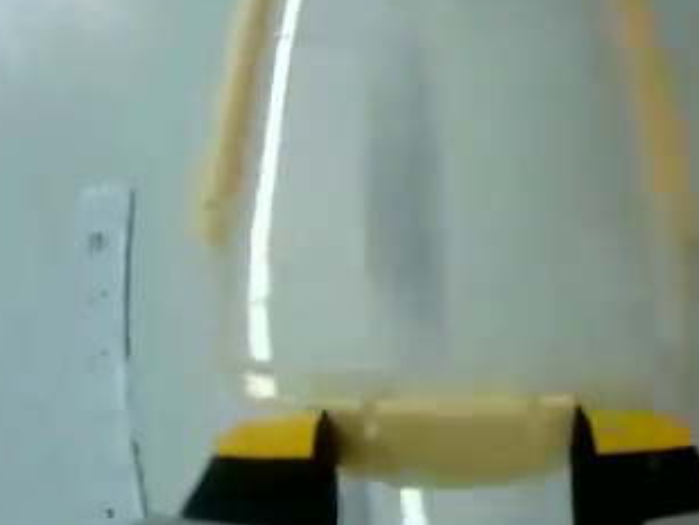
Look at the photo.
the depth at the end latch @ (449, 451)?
11.3 cm

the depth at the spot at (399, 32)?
19.1 cm

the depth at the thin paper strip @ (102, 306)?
29.8 cm

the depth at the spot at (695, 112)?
17.7 cm

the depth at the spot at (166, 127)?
29.9 cm

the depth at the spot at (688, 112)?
17.9 cm

